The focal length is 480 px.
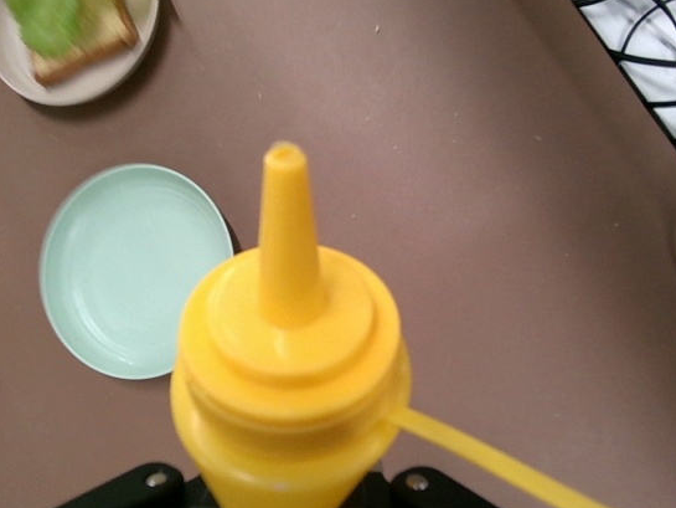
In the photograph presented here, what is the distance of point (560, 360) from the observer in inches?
15.60

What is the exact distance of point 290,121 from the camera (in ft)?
1.484

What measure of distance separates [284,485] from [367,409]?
21mm

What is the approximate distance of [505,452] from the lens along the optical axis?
0.399 m

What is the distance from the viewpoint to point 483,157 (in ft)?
1.375

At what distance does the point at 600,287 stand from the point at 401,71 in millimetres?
255

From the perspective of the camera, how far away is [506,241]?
410mm

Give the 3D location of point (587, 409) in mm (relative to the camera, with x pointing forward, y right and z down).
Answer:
(390, 204, 127)

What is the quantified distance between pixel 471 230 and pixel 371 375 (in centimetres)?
35.6

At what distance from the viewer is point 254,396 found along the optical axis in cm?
7.6

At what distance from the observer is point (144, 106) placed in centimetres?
48.1

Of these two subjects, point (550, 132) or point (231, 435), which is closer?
point (231, 435)

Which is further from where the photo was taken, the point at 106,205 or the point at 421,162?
the point at 106,205

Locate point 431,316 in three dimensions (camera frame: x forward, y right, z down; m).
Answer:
(0.417, 0.081, 0.054)

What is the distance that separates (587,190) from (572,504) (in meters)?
0.254

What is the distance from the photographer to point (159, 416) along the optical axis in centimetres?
45.6

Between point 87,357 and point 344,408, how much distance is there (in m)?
0.445

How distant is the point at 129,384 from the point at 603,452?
16.80 inches

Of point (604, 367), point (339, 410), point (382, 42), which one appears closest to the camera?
point (339, 410)

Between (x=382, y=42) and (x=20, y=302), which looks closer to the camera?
(x=382, y=42)

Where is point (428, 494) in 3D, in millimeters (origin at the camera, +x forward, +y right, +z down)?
(104, 20, 53)

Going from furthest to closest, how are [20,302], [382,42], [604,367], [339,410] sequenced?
[20,302], [382,42], [604,367], [339,410]

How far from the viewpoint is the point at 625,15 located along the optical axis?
408mm
